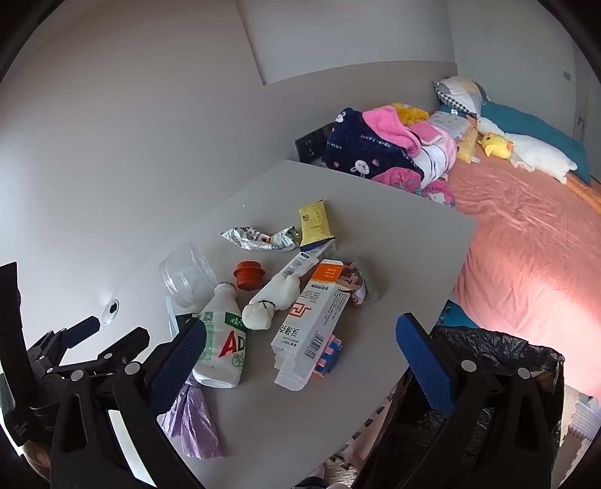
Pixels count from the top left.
I'd like the distance from the camera to the point at (x=278, y=345). Report lengths in cm. Just the number.
21.1
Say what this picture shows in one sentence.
A robot gripper is over a grey table cluttered with packaging and bottles, with a black-lined bin and a bed nearby.
Which object, the point at (x=398, y=357) or the point at (x=184, y=151), has more distance to the camera?
point at (x=184, y=151)
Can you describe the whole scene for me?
It's a bedroom-like space with a grey tabletop holding a white bottle, an open carton, wrappers and a clear cup. Dark gripper jaws with blue pads reach in from the bottom, and a bin lined with a black bag sits beside the table. Behind it is a bed with a pink cover, pillows, plush toys and a pile of fabric.
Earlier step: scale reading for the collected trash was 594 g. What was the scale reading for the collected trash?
594 g
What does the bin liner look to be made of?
Thin black plastic
How far is the carton at (x=315, y=323) from me, looking through this camera (cm)? Just the number.
21.6
The point at (x=433, y=136) is it farther from camera than the point at (x=359, y=222)?
yes
